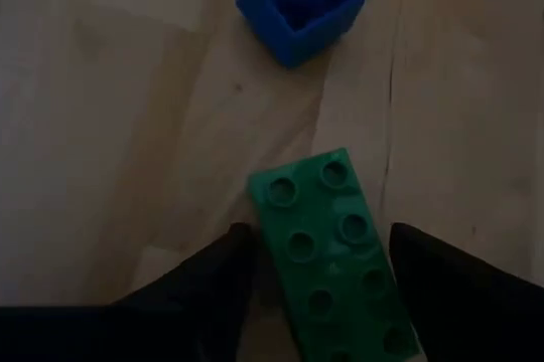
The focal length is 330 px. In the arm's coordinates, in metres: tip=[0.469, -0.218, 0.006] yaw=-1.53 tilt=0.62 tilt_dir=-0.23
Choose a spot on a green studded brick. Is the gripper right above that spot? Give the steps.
Green studded brick: at (322, 261)
Spot straight below the gripper: (324, 240)
Offset right in the picture ≈ -0.004 m
Offset up in the picture ≈ -0.007 m
Picture right, in the arm's axes = (cos(yaw), sin(yaw)) = (cos(-1.53), sin(-1.53)) = (0.041, -0.999)
Picture up, in the arm's axes = (-sin(yaw), cos(yaw)) = (0.999, 0.041)
Move = offset right × picture right + offset up × picture up = -0.004 × (0.041, -0.999) + (-0.007) × (0.999, 0.041) = (-0.007, 0.004) m
Goal = tip + move = (0.469, -0.218) + (-0.007, 0.004) = (0.462, -0.214) m
Distance to move = √((-0.007)² + 0.004²) = 0.008 m
Lined up (within 0.02 m)? 0.008 < 0.02, so yes
